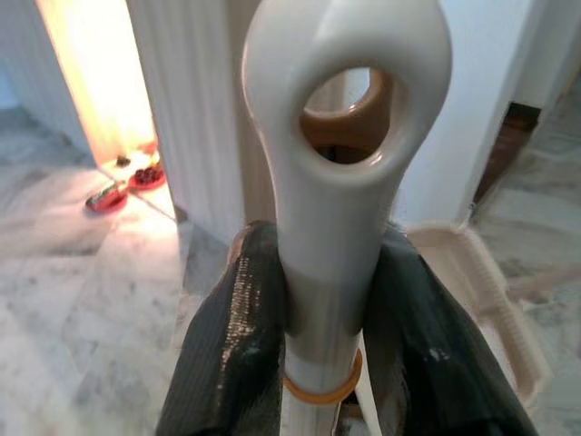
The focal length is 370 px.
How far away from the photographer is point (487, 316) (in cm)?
50.3

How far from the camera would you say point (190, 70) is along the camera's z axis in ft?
2.87

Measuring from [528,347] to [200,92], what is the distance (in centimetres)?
81.9

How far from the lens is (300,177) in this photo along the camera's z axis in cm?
6.1

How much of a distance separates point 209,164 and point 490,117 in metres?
0.73

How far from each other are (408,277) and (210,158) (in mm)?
973

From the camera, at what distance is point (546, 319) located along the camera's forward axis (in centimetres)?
101.3

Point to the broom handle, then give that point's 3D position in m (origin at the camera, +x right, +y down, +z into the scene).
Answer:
[338, 182], at (0.007, -0.006, 0.059)

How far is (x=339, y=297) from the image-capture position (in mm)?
76

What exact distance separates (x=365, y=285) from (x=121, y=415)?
939mm

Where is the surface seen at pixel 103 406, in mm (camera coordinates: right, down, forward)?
(-432, 423, 825)

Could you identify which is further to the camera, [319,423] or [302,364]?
[319,423]

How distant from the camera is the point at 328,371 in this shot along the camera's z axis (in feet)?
0.32

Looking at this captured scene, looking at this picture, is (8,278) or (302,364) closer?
(302,364)

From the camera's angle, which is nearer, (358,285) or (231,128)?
(358,285)

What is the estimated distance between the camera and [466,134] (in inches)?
37.49

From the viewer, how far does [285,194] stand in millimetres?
65

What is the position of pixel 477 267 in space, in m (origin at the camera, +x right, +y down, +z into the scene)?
(0.261, 0.071, 0.529)
